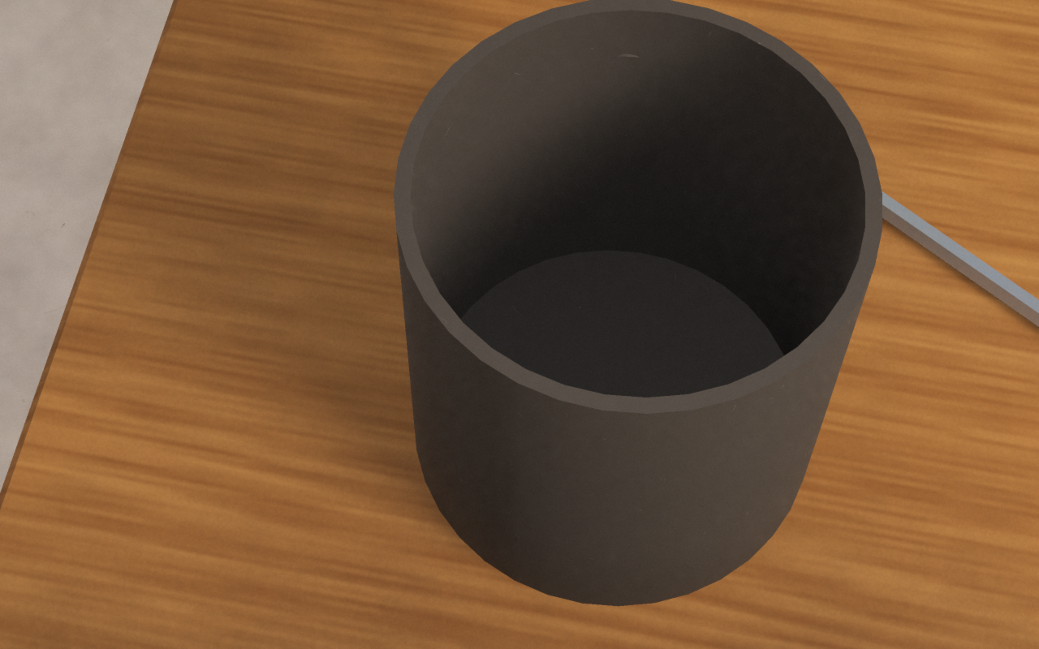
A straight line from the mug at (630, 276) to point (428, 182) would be 8.5 centimetres long.
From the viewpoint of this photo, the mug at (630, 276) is 44.2 centimetres away.
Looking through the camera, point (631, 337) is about 43.5 centimetres away.
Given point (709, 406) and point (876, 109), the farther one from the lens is point (876, 109).
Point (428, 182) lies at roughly 37.1 centimetres from the camera.
